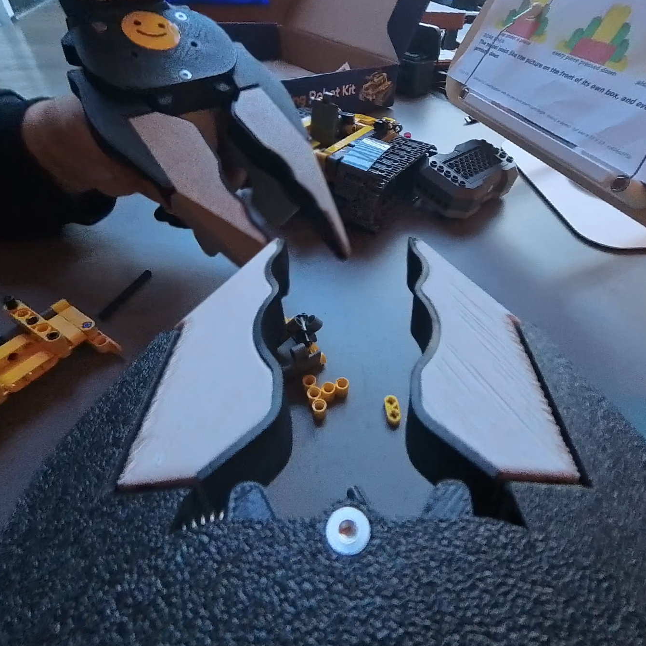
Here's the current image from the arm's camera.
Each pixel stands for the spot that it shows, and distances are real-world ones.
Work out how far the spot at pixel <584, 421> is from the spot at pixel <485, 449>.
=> 21 mm
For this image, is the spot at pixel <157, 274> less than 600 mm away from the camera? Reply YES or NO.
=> YES
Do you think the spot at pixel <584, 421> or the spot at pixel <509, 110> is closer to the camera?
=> The spot at pixel <584, 421>
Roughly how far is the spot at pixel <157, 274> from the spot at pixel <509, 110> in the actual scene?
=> 332 mm
